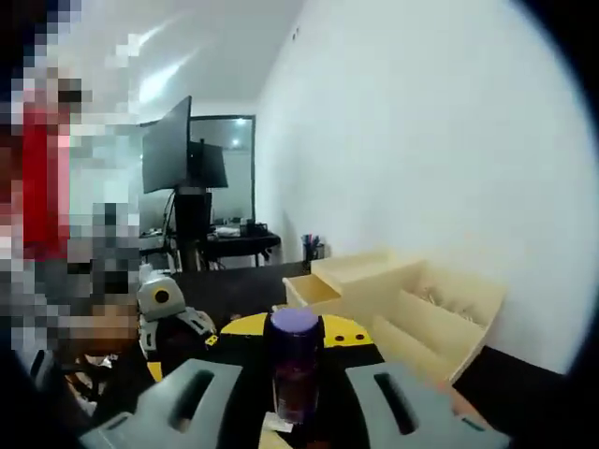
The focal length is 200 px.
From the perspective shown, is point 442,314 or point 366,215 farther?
point 366,215

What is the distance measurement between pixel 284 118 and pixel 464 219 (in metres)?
1.332

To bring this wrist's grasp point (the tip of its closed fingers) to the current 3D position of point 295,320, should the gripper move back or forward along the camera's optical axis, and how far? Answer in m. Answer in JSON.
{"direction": "back", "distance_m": 0.028}

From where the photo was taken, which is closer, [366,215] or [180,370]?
[180,370]

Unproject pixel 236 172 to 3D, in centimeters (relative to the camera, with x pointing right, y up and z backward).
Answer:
(-83.7, 71.2, -258.8)

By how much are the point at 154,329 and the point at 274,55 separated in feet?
7.260

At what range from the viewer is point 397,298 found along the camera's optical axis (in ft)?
1.133

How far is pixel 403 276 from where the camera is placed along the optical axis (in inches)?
13.71

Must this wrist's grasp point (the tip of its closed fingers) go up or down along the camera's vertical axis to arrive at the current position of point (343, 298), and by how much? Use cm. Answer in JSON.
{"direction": "down", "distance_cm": 6.9}

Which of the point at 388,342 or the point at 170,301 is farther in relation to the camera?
the point at 388,342

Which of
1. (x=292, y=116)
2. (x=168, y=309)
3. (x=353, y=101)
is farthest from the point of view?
(x=292, y=116)

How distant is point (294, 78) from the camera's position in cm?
108.1

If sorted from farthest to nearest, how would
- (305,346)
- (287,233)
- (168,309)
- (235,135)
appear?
1. (235,135)
2. (287,233)
3. (168,309)
4. (305,346)

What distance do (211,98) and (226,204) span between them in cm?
147.9

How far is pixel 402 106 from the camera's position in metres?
0.391

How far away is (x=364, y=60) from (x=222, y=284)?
0.928 meters

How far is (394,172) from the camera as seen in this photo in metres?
0.465

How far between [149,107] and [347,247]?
9.410 ft

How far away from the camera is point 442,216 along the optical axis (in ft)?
1.109

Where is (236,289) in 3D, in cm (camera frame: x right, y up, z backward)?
(-19.8, -21.4, -60.3)

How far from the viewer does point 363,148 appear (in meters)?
0.577

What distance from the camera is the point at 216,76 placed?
160.7 centimetres

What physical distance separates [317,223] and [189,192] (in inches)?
32.35

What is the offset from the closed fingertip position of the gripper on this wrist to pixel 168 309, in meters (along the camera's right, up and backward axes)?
(-0.203, -0.071, -0.102)

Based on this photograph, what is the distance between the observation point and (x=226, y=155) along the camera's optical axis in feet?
8.289

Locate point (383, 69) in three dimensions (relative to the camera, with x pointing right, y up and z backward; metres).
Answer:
(0.256, 0.459, -0.413)

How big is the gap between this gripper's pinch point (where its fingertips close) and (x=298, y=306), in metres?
0.215
